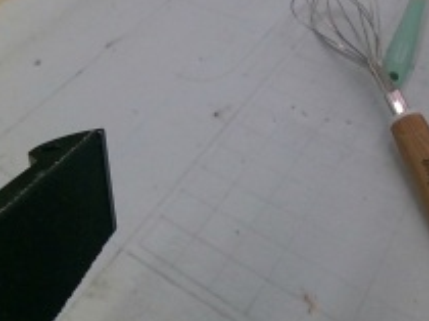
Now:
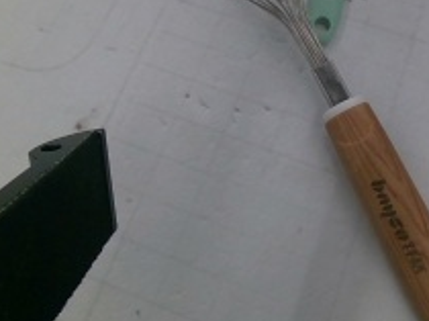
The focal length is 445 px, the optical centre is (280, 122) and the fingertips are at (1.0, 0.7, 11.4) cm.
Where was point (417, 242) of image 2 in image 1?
out of view
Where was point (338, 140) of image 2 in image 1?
[399, 134]
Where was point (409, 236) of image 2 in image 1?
out of view
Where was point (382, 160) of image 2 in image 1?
out of view
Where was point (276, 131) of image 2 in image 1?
[354, 136]
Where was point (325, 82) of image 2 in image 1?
[392, 104]
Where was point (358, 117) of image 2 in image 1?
[415, 119]
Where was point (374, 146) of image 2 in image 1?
[426, 137]
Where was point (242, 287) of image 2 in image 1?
[317, 228]
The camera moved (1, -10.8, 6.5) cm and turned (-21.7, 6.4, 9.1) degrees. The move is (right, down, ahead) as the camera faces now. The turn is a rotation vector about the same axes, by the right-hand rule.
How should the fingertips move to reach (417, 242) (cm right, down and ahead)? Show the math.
In image 1: out of view, so can't triangulate
Depth by eye ≈ 17.2 cm
Right of the camera = (x - centre x) × depth / focal length = (417 - 280) × 17.2 / 445 = 5.3 cm
Down from the camera = (y - centre y) × depth / focal length = (242 - 122) × 17.2 / 445 = 4.6 cm
From the fingertips = (right, down, depth) - fingertips = (5.3, 4.6, 17.2) - (1.0, 0.7, 11.4) = (4.3, 3.9, 5.8) cm
Would closing now pinch that exact spot? no
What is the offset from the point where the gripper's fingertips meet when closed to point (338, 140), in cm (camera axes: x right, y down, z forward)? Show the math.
In image 1: (399, 134)
Lens distortion: small
With the camera's turn undone = (399, 134) rotated by (21.7, -6.4, -9.1) degrees = (340, -56)
Parallax in y = -56 - 140 = -196 px
Pixels from centre = -56 - 122 = -178 px
Depth = (focal length × move down - pixels from centre × move ahead) / parallax = (445 × (-10.8) - (-178) × 6.5) / (-196) = (-4806 - (-1157)) / (-196) = -3649 / (-196) = 18.6 cm
Right of the camera = (x - centre x) × depth / focal length = (338 - 280) × 18.6 / 445 = 2.4 cm
Down from the camera = (y - centre y) × depth / focal length = (140 - 122) × 18.6 / 445 = 0.8 cm
From the fingertips = (right, down, depth) - fingertips = (2.4, 0.8, 18.6) - (1.0, 0.7, 11.4) = (1.4, 0.1, 7.2) cm
Would closing now pinch that exact spot? no
